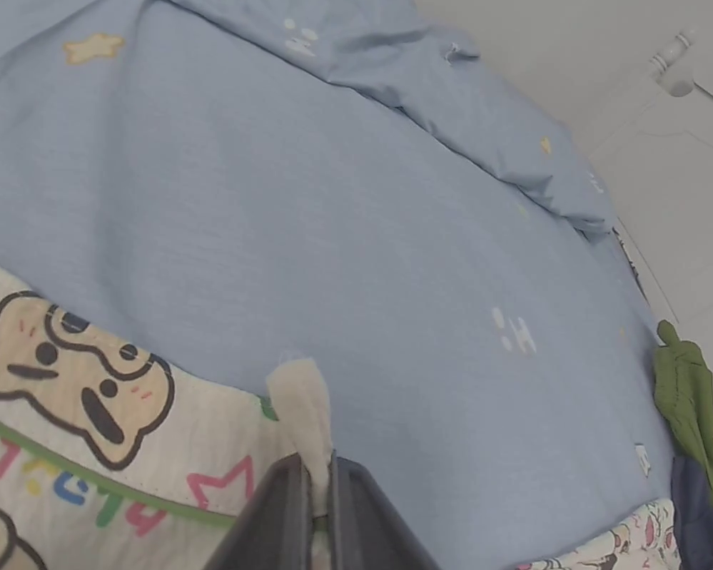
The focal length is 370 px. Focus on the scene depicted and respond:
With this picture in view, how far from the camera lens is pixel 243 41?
0.787 feet

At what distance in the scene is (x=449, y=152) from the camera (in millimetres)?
363

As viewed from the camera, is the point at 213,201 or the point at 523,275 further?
the point at 523,275

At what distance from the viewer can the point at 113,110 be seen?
5.18 inches

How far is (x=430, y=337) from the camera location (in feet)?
0.600

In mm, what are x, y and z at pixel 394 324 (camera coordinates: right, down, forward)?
(18, 18, 172)

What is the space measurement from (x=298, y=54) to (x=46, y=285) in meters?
0.260

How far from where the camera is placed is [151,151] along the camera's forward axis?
13.4cm

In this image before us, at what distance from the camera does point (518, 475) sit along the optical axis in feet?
0.563

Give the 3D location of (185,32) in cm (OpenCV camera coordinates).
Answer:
(-11.2, -17.0, 20.0)

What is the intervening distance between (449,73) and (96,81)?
0.355m

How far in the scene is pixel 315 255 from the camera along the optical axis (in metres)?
0.163

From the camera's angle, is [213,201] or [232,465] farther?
[213,201]

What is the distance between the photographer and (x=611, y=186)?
35.85 inches

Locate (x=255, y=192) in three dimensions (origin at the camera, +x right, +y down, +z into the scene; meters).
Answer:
(-0.045, -0.042, 0.160)

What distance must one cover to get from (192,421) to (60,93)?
147 mm

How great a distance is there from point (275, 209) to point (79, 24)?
16.3 cm

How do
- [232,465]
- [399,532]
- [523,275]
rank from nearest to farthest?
[399,532], [232,465], [523,275]

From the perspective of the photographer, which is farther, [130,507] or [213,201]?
[213,201]

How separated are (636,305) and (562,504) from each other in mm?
606

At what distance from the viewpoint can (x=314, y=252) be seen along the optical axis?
163 millimetres

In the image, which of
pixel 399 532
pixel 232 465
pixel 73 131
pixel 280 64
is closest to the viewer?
pixel 399 532

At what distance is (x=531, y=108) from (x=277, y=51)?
43.2 cm
